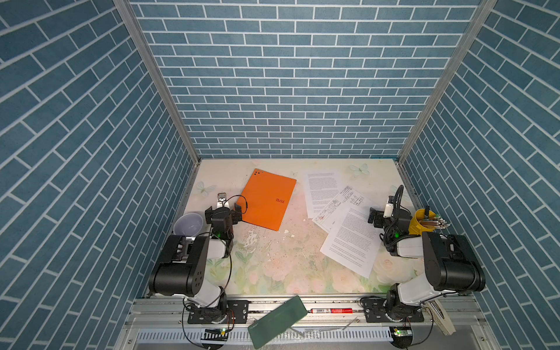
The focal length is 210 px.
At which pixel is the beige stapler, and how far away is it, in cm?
(438, 316), 72.6 cm
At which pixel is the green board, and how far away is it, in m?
(294, 306), 0.750 m
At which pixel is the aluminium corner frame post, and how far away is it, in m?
(431, 110), 1.017 m
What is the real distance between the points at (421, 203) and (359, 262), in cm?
50.7
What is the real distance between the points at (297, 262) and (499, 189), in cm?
73.1
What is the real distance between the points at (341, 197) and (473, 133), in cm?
56.9
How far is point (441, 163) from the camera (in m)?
0.95
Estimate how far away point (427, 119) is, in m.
1.05
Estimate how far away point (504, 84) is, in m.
0.67
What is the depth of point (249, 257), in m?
0.88
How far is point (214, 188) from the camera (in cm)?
111.0
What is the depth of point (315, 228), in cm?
96.6
